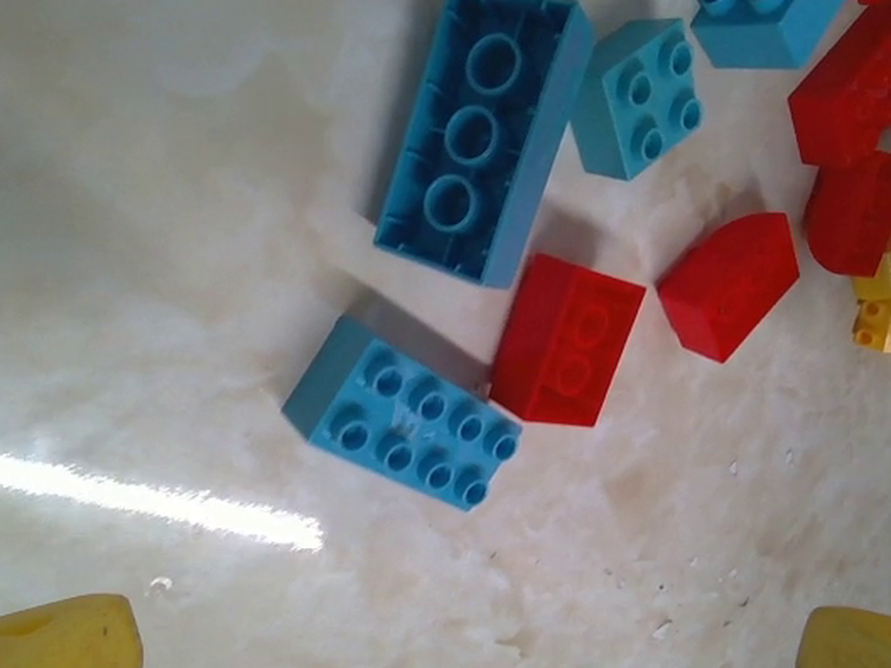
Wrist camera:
Suppose a straight sweep across the picture passes the eight-stud blue brick near <365, 404> and then the light blue brick near <751, 24>. Does it end on the left or right side? Right
Wiping the photo from its left edge toward its right edge, which gets reached sooner, the light blue brick near <751, 24> or the red lego near <571, 317>? The red lego
Nudge the red lego near <571, 317> a little leftward in the picture: are the eight-stud blue brick near <365, 404> and the red lego near <571, 317> then further apart or closer together? Closer together
If paint floods the photo upward from the bottom, does the light blue brick near <751, 24> stay clear of it longer than the eight-stud blue brick near <365, 404>? Yes
